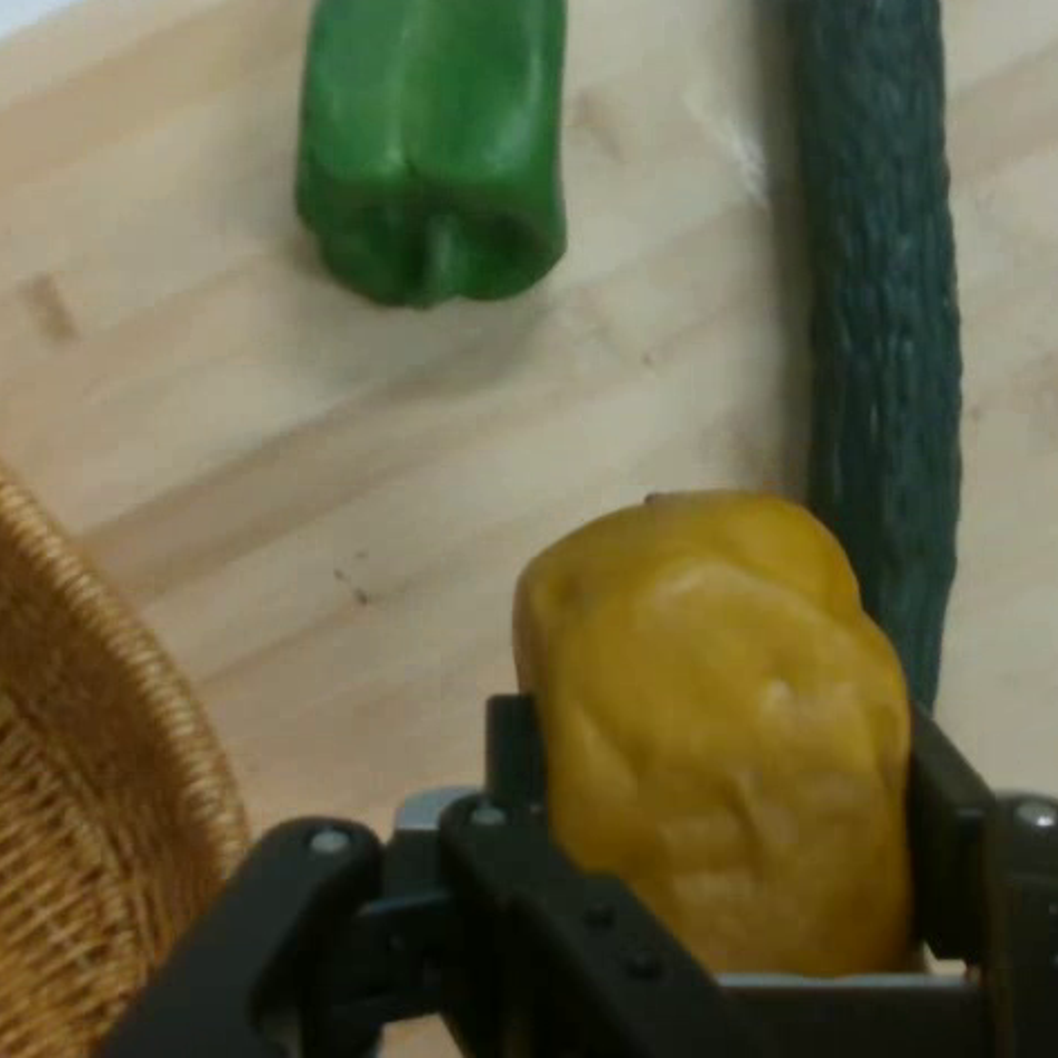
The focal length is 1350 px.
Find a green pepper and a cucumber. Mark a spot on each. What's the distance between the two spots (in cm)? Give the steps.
Green pepper: pixel (430, 130), depth: about 28.9 cm
Cucumber: pixel (873, 298), depth: about 30.9 cm
Offset in the image plane: about 10.5 cm
Depth offset = 30.9 - 28.9 = 2.0 cm
Distance = sqrt(offset in the image plane^2 + depth offset^2) = sqrt(10.5^2 + 2.0^2) = 10.7 cm
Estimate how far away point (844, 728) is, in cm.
15.0
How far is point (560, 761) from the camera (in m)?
0.15
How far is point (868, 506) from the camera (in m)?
0.31
